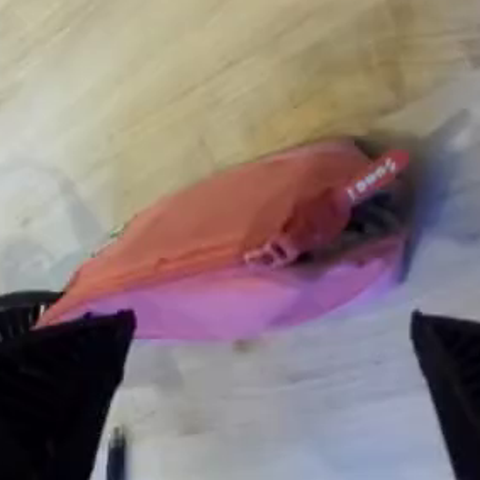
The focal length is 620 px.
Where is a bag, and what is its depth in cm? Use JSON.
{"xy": [268, 245], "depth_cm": 24.5}
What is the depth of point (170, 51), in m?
0.35
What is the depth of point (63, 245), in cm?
46.1
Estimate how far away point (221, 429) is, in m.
0.42
